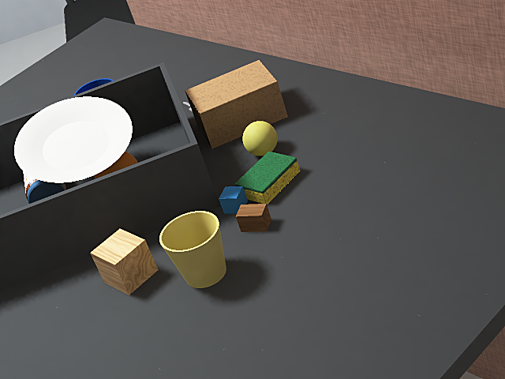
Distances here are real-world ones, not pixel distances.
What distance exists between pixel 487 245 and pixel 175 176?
47.3 cm

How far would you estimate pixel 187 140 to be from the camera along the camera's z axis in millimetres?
1688

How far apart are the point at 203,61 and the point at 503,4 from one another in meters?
0.64

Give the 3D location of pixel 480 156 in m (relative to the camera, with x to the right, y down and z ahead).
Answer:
(0.336, -0.048, 1.431)

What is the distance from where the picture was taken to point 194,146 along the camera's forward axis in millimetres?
1444

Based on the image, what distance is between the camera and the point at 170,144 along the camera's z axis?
1.69m

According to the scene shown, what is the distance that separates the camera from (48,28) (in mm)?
4459

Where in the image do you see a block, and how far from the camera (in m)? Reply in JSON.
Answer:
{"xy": [253, 218], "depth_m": 1.418}

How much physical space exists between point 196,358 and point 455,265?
0.36 metres

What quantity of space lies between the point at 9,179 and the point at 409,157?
715mm

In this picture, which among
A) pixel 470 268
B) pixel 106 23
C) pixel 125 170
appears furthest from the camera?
pixel 106 23

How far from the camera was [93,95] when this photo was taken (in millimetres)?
1680

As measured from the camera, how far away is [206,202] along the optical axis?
150.0 cm

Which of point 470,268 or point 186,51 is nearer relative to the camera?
point 470,268

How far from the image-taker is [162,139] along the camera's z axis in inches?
67.53

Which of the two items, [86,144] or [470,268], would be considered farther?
[86,144]

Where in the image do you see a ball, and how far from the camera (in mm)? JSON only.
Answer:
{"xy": [259, 138], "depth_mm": 1553}

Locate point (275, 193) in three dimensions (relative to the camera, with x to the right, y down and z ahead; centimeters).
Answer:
(3.6, 0.7, 148.8)

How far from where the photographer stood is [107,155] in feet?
5.11
